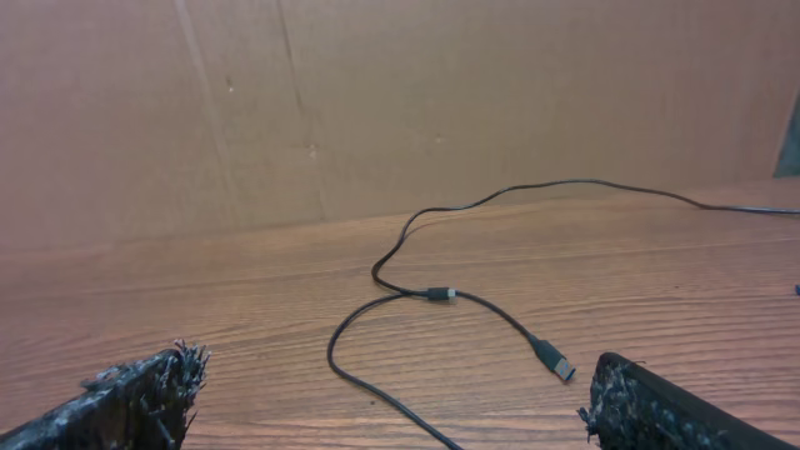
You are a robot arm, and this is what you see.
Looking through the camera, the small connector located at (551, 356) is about 326 mm away.
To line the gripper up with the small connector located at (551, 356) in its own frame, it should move 124 mm right and 162 mm down.
